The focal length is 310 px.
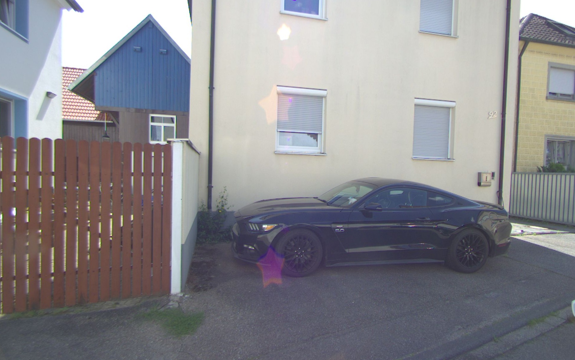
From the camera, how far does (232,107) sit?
646 cm

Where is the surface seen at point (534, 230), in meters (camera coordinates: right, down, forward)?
(6.81, 1.34, 8.62)

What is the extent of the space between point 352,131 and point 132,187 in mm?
5055

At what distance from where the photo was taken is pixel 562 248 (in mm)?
6559

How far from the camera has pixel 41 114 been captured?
9279 mm

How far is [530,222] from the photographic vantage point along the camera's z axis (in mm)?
9771

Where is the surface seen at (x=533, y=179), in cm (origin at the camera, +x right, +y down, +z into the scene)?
(871, -2, 1103)

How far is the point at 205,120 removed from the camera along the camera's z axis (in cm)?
635

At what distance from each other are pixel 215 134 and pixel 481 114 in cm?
656

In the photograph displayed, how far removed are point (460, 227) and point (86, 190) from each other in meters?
5.06

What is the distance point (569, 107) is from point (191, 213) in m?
16.2

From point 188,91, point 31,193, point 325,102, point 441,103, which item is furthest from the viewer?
point 441,103

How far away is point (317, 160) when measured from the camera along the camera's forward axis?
690 cm

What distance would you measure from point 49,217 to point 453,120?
8132mm

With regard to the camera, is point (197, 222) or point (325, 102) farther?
point (325, 102)

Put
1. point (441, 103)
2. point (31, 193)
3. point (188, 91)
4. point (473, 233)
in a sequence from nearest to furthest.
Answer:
point (31, 193), point (473, 233), point (188, 91), point (441, 103)

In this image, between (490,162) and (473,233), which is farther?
(490,162)

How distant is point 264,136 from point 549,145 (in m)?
13.7

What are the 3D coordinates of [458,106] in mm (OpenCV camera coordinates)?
(4216, -1734, 7671)

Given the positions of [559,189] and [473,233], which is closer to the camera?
[473,233]

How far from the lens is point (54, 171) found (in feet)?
9.93

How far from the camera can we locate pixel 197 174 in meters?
6.39

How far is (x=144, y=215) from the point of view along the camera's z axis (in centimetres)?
336
